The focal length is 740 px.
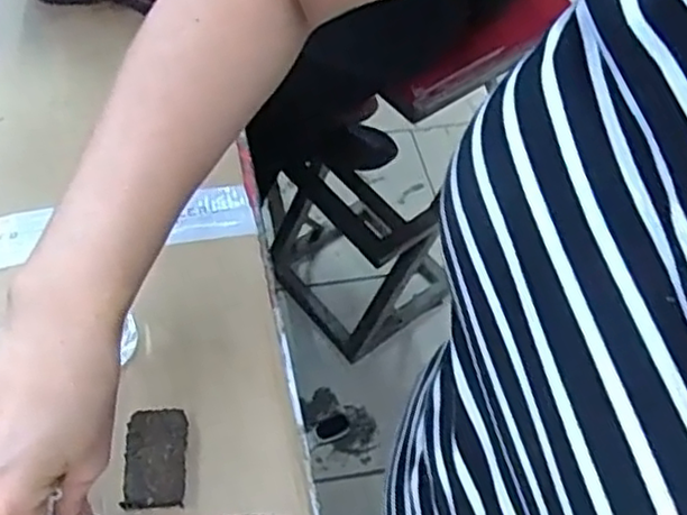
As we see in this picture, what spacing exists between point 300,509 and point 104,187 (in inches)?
12.70

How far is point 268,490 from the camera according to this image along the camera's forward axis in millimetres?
544

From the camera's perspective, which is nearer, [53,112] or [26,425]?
[26,425]

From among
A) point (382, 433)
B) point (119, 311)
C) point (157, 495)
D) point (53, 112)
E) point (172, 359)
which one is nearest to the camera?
point (119, 311)

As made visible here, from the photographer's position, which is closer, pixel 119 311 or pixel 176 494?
pixel 119 311

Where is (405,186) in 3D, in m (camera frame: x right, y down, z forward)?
(0.136, -0.157, 1.666)

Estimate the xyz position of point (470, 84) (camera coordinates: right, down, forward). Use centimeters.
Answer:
(15.7, -21.5, 94.0)

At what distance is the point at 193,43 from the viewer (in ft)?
1.113

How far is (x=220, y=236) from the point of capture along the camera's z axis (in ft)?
2.161

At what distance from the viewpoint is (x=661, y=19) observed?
0.730 ft

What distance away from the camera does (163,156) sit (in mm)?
323

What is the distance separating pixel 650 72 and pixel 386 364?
4.099 ft

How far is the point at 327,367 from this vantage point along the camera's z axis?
1.413 meters

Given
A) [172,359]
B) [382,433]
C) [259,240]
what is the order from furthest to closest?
[382,433]
[259,240]
[172,359]

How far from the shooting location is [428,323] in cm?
150.2

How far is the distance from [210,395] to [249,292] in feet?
0.339

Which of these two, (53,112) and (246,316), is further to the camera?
(53,112)

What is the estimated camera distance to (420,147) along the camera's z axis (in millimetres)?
1634

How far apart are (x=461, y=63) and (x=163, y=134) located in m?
0.660

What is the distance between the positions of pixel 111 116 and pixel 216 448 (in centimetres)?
29.7

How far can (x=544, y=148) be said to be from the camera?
25.8 centimetres

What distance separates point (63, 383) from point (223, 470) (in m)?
0.272

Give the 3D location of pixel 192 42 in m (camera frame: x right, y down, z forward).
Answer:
(-0.070, -0.100, 0.339)
